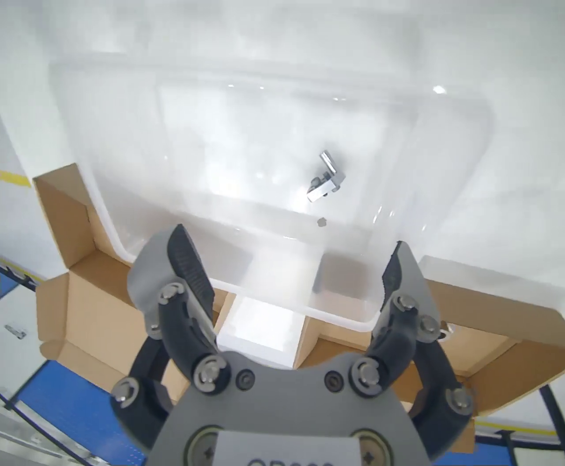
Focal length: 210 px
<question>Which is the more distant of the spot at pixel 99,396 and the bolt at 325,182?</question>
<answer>It would be the spot at pixel 99,396.</answer>
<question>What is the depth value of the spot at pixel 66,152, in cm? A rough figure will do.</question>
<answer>The camera is 30cm from the spot at pixel 66,152.</answer>
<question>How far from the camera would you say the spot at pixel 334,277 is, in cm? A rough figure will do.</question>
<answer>Close to 25cm.</answer>
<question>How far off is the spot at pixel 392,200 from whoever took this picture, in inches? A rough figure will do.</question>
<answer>Somewhere near 9in.</answer>
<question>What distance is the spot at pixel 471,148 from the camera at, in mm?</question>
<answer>179mm.</answer>
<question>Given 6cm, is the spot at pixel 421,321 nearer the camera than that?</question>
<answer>No.</answer>
